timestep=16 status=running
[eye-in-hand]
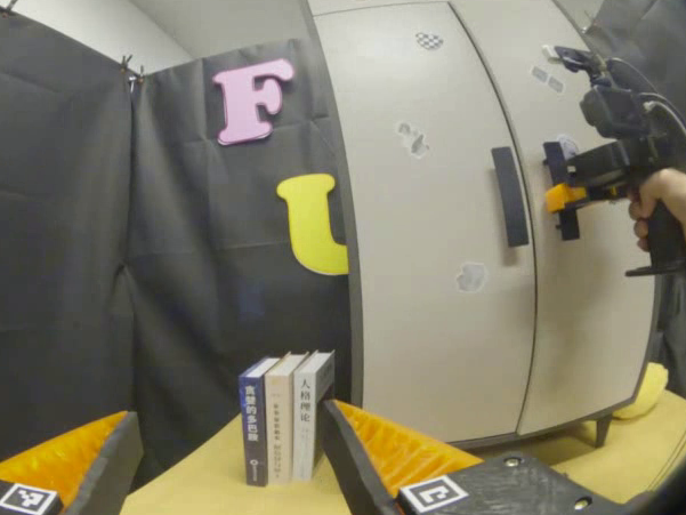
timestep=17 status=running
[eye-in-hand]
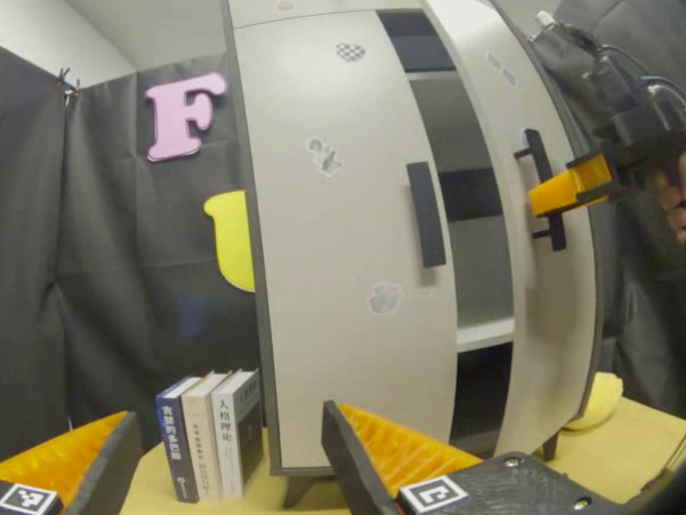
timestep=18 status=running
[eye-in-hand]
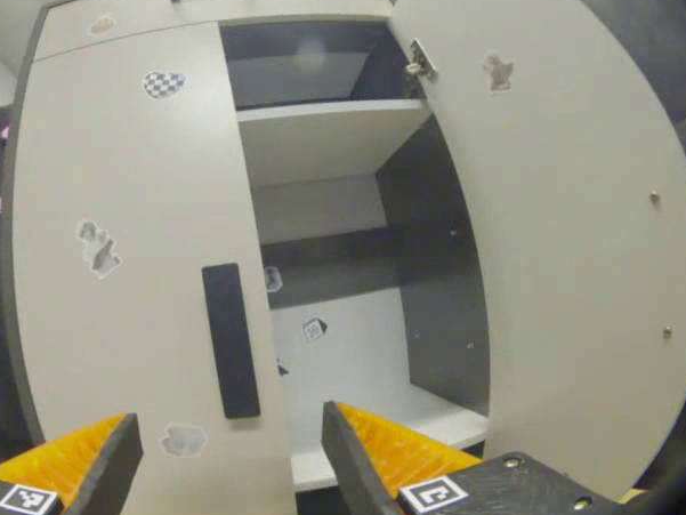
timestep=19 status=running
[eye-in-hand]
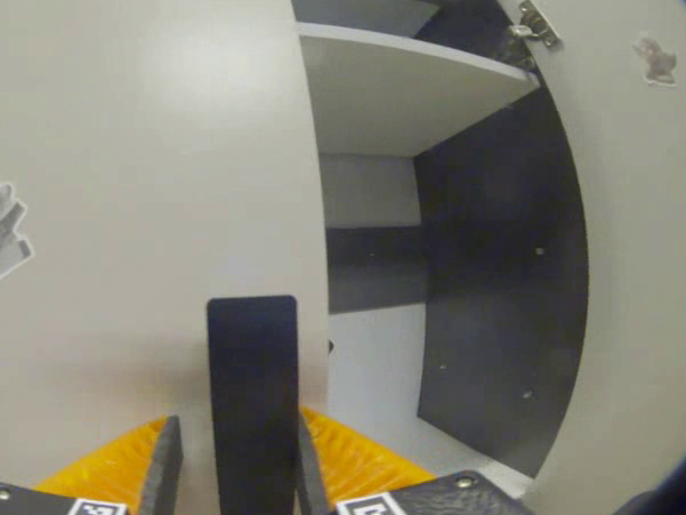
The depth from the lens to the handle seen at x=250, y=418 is 0.113 m.
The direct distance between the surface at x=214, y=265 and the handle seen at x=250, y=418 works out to 0.070 m.
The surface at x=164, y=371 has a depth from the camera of 0.131 m.
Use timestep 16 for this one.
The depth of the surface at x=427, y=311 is 0.511 m.
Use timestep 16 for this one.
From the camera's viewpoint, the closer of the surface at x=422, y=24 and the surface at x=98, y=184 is the surface at x=422, y=24.
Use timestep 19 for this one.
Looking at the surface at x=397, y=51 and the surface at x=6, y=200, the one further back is the surface at x=397, y=51.
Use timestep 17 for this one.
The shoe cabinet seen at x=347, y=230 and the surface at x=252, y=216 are 0.134 m apart.
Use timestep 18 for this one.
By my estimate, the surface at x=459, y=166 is 0.399 m from the camera.
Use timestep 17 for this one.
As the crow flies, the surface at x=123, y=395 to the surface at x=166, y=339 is 0.276 m.
